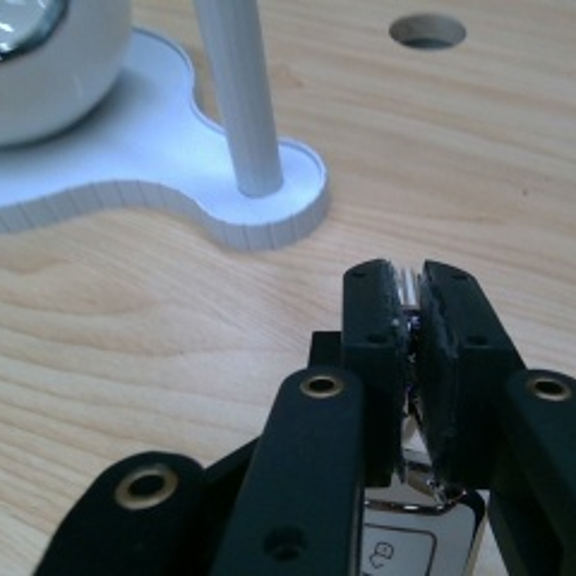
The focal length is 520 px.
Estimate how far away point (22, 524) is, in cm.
15.5
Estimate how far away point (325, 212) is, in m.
0.230
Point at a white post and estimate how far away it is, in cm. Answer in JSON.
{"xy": [243, 34], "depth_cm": 17.5}
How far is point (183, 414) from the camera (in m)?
0.175
